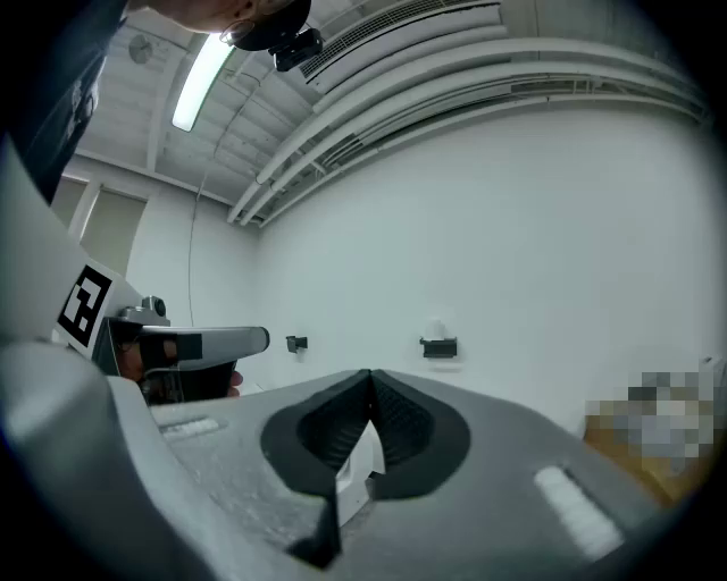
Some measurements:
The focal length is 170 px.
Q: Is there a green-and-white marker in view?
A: No.
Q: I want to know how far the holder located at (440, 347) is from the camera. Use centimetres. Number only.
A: 78.9
